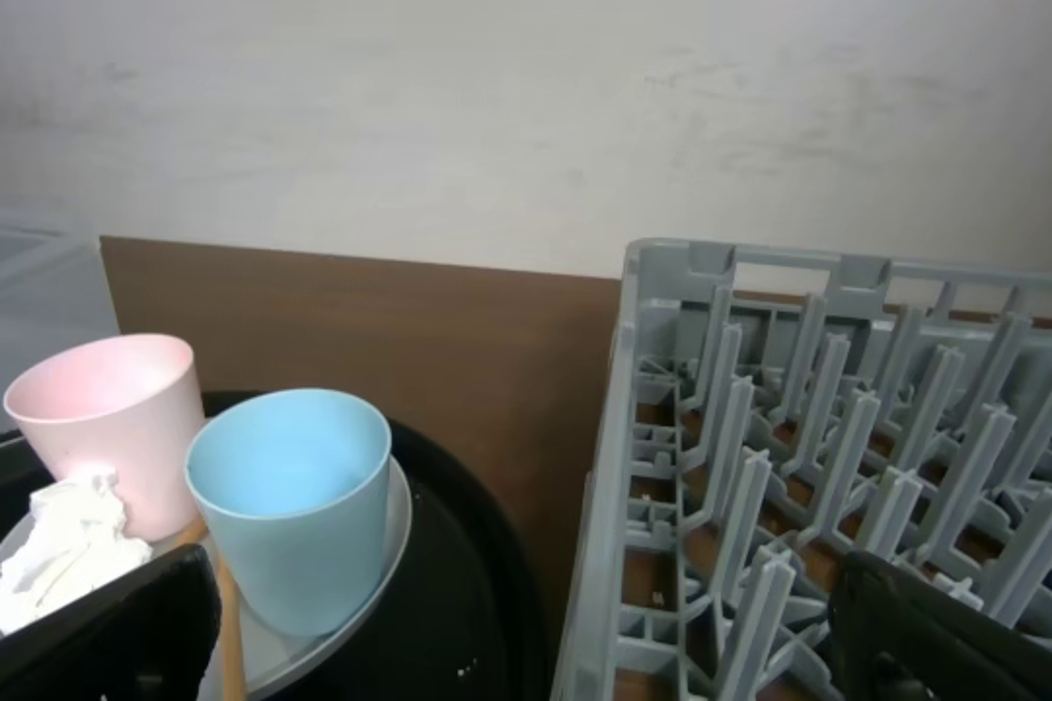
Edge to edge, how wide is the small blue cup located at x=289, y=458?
2.6 in
